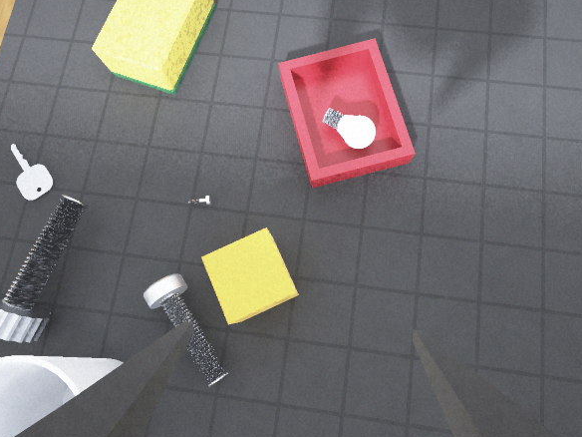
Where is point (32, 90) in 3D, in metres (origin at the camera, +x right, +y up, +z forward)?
(-0.232, 0.115, 0.350)

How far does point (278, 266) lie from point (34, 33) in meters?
0.326

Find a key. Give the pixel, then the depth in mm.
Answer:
[33,178], 327 mm

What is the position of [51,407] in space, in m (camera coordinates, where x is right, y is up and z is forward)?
(-0.171, -0.135, 0.274)

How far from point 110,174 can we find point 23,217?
3.11 inches

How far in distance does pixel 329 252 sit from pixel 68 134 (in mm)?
248

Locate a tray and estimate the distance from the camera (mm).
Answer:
(346, 92), 329 mm

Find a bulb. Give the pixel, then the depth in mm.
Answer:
[351, 128], 296 mm

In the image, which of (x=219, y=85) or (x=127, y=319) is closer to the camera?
(x=127, y=319)

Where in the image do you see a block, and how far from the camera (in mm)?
(249, 276), 253 mm

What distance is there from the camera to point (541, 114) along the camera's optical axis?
0.318m

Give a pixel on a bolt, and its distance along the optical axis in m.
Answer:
[178,314], 0.276 m

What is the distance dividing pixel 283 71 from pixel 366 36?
0.287 ft

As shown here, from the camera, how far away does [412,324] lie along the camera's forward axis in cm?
28.6

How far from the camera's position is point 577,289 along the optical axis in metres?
0.285

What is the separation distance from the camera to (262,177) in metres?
0.319

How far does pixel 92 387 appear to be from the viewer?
4.07 inches

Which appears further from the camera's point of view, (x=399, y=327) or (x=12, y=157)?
(x=12, y=157)

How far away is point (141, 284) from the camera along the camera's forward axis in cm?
30.5

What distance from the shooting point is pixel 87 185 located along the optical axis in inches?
12.84

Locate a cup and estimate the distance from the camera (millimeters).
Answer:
(29, 392), 254 millimeters

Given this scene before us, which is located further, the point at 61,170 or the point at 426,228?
the point at 61,170

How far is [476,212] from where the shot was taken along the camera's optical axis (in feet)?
0.992
